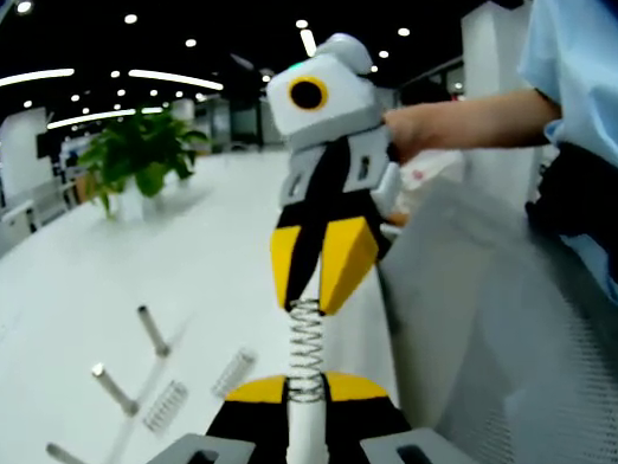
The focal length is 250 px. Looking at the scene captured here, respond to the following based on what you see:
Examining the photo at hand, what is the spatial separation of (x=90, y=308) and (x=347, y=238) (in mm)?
359

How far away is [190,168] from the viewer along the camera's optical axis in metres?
0.660

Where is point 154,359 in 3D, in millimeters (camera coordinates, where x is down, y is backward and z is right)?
(122, -190, -153)

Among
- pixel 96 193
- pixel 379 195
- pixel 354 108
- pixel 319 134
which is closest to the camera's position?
pixel 379 195

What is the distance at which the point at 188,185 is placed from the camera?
86.6cm

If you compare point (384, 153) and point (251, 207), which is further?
point (251, 207)

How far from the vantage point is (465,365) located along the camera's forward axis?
0.512ft

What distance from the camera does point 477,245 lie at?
0.213 m

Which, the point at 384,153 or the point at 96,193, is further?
the point at 96,193

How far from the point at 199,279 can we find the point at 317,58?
0.299 m

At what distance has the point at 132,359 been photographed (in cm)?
18.3

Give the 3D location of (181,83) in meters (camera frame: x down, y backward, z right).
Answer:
(-3.463, -4.449, -2.795)

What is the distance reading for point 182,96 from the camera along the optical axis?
4.773 metres

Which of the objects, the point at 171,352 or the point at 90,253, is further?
the point at 90,253

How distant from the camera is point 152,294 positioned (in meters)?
0.284

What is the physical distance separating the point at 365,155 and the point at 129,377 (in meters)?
0.277

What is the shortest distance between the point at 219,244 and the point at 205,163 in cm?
116.1

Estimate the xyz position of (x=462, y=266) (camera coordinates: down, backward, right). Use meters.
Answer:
(0.031, -0.218, 0.155)

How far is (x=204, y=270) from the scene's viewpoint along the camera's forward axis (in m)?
0.342

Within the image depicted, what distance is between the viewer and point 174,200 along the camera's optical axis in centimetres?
69.2

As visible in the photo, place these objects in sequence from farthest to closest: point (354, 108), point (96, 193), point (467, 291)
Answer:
1. point (96, 193)
2. point (467, 291)
3. point (354, 108)

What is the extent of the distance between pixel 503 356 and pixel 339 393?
5.76 inches

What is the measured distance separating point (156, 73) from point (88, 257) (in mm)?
5546
